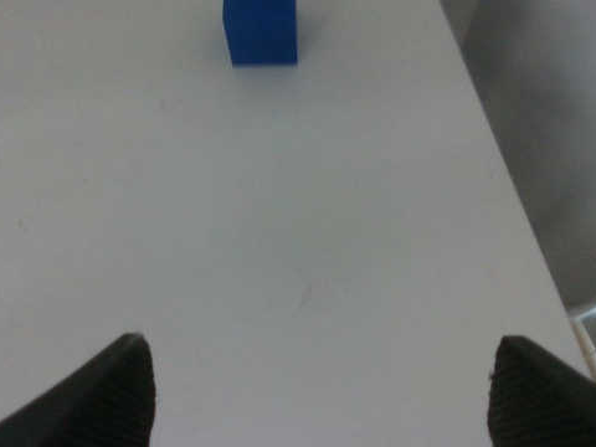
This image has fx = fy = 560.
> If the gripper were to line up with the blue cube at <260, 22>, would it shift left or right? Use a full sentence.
The blue cube at <260, 22> lies to the gripper's left.
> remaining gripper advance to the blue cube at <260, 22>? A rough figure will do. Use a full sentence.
Along where the gripper points, the separation between its tips and the blue cube at <260, 22> is 0.31 meters.
